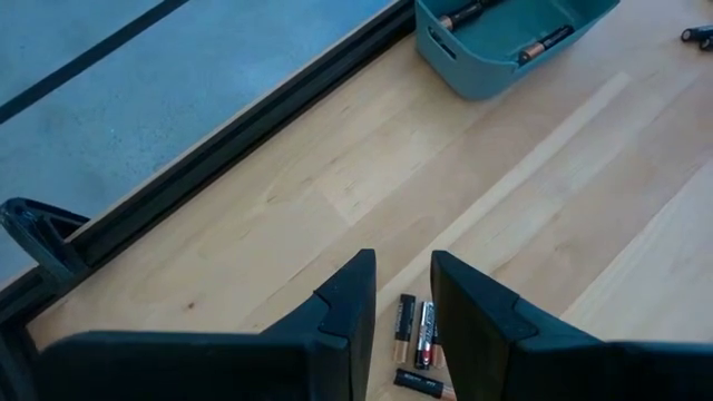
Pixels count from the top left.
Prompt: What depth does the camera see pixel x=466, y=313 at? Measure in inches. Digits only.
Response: 3

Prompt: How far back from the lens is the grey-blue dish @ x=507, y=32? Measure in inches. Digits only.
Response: 12

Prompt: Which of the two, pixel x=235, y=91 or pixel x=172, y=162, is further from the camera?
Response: pixel x=235, y=91

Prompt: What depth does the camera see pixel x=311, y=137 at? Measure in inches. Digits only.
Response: 11

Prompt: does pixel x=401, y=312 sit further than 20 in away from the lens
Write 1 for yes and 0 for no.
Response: 0

